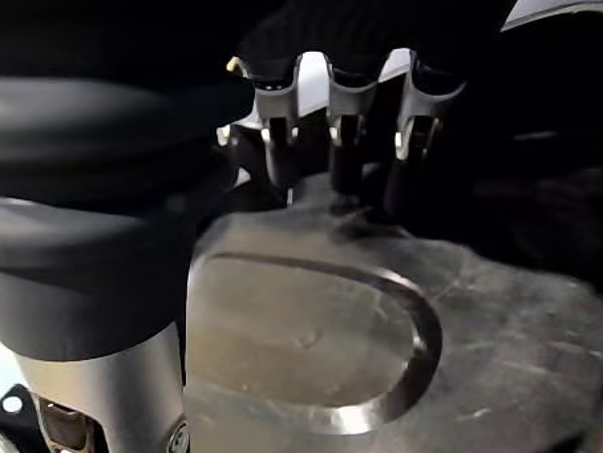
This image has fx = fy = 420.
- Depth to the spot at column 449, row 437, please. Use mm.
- Approximately 119 mm
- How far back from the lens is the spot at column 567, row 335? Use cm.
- Approximately 11.4 cm
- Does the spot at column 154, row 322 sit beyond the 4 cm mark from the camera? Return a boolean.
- True
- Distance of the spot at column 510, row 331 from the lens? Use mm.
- Approximately 124 mm
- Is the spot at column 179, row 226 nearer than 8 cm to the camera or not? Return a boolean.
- True
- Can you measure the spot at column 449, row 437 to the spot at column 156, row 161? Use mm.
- Approximately 113 mm
